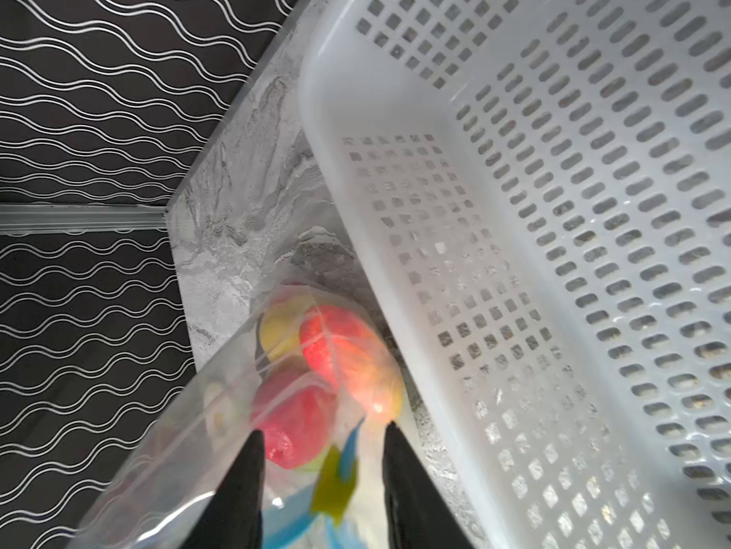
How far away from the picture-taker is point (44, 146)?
41.7 centimetres

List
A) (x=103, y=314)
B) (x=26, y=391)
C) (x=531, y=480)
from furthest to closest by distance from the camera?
(x=103, y=314)
(x=26, y=391)
(x=531, y=480)

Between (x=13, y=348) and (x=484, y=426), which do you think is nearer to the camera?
(x=484, y=426)

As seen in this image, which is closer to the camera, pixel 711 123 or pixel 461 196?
pixel 711 123

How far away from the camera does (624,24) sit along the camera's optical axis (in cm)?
18.3

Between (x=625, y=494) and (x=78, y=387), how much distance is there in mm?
680

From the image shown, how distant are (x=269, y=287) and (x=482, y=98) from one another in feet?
0.989

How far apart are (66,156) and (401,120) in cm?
52.5

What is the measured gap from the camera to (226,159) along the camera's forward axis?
1.490 feet

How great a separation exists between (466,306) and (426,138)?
0.372 feet

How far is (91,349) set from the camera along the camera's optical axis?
0.538 m

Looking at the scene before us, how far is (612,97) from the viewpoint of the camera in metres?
0.190

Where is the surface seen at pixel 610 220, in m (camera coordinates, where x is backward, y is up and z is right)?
(-0.200, 0.028, 0.131)

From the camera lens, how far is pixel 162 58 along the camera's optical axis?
0.366m

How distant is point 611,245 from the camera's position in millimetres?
199

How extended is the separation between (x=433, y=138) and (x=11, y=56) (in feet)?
1.439

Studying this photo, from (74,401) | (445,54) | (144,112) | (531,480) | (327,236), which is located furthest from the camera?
(74,401)

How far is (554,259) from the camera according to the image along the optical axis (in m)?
0.217

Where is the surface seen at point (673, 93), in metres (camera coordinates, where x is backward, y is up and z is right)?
(-0.176, 0.081, 0.145)

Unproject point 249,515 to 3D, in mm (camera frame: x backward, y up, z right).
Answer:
(-67, -44, -23)

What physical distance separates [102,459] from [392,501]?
0.640 meters

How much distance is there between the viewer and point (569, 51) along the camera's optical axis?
0.198 metres

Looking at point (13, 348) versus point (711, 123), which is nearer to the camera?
point (711, 123)
